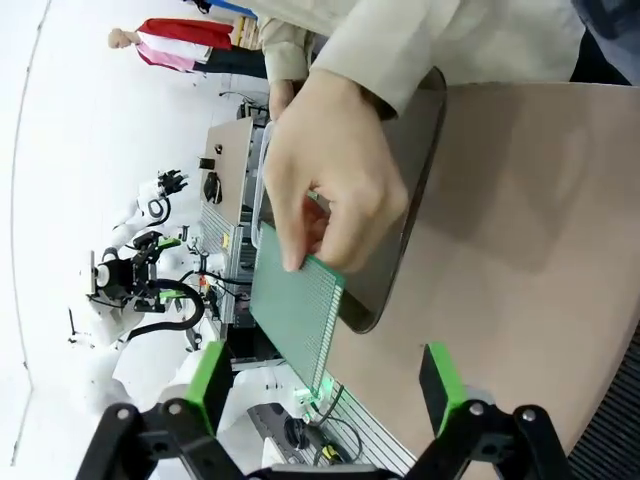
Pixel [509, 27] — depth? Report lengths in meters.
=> roughly 0.362 m
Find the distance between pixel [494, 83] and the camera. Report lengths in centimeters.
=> roughly 42.6 cm
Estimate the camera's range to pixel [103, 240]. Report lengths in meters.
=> roughly 2.580 m
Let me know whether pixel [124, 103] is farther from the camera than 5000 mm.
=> no
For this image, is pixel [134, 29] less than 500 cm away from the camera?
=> yes
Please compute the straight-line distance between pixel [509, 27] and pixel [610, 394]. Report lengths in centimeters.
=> roughly 46.1 cm
